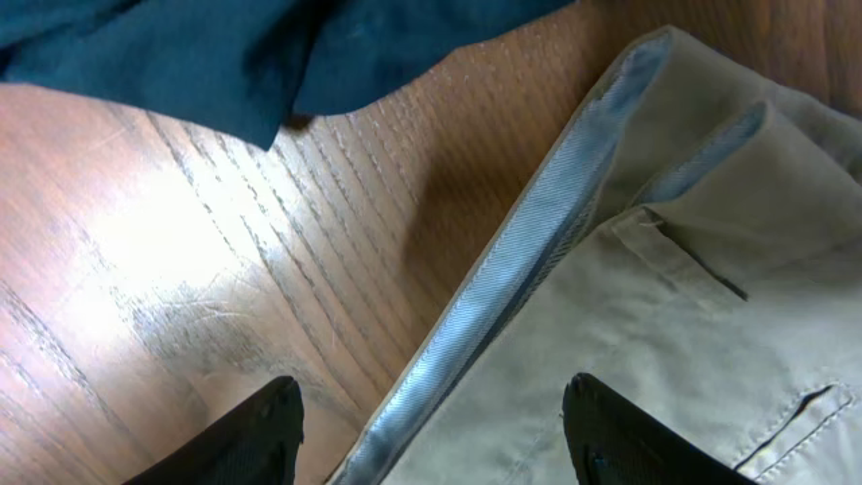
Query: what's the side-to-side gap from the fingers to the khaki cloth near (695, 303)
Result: right 9.5 centimeters
